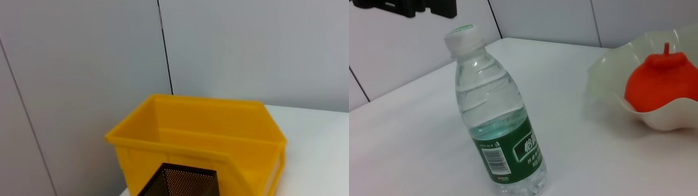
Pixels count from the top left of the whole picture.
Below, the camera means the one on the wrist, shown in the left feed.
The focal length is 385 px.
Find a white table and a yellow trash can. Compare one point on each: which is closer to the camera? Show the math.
White table: at (323, 155), depth ≈ 61.6 cm
Yellow trash can: at (204, 151), depth ≈ 45.8 cm
Comparison: 45.8 < 61.6
Answer: yellow trash can
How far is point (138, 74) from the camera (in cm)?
73.9
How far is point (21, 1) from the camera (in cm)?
48.2
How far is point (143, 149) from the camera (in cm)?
51.1
